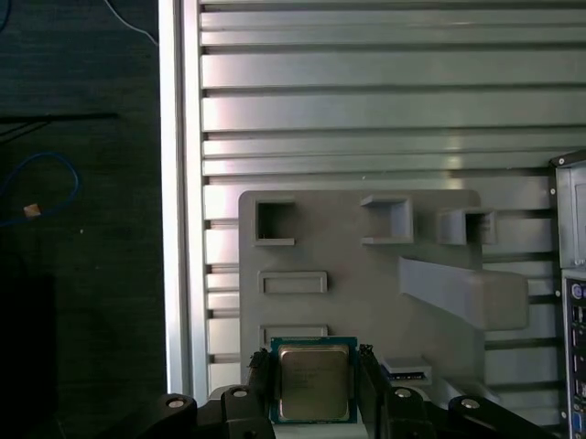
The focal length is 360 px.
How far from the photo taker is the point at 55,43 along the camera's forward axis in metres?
1.163

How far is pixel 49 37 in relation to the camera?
1163 millimetres

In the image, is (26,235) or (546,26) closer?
(546,26)

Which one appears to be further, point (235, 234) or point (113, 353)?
point (113, 353)

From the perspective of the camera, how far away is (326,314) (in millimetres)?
317

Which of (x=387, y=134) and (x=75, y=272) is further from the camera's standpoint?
(x=75, y=272)

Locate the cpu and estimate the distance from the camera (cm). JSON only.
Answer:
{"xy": [313, 384], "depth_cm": 14.8}

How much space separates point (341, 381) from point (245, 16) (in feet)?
1.054

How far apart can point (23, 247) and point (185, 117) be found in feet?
3.683

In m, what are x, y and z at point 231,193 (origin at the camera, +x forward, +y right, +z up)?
(0.325, -0.056, 0.027)

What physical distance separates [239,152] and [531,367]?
13.10 inches

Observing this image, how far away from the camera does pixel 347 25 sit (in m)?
0.333

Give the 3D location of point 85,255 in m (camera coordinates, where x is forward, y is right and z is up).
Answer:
(1.149, -0.664, -0.101)

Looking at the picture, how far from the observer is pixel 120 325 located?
1142mm

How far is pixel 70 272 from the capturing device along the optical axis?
3.751 ft

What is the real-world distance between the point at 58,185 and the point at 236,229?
3.611ft

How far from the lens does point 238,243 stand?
31.9cm

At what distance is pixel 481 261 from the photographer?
325 millimetres
